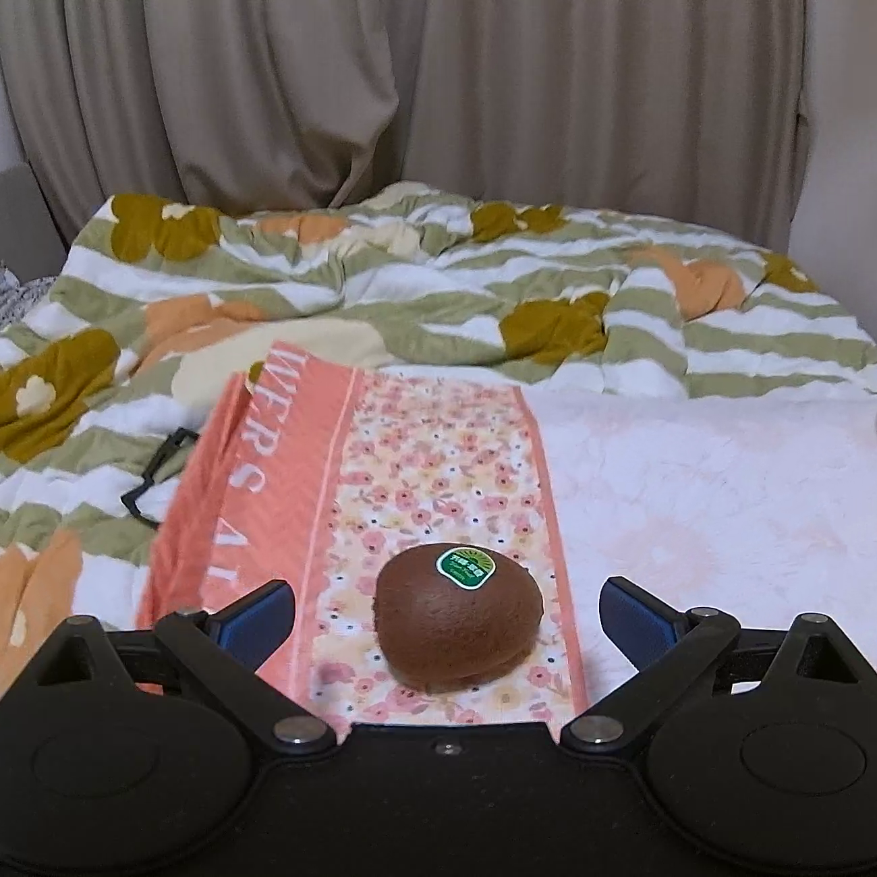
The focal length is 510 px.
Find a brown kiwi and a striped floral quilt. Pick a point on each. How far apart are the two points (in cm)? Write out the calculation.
Brown kiwi: pixel (459, 618), depth ≈ 16.8 cm
Striped floral quilt: pixel (380, 284), depth ≈ 77.1 cm
Offset in the image plane ≈ 36.9 cm
Depth offset = 77.1 - 16.8 = 60.3 cm
Distance = sqrt(offset in the image plane^2 + depth offset^2) = sqrt(36.9^2 + 60.3^2) = 70.7 cm
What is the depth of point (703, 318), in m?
0.76
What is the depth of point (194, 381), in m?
0.58
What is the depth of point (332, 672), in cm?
18.9
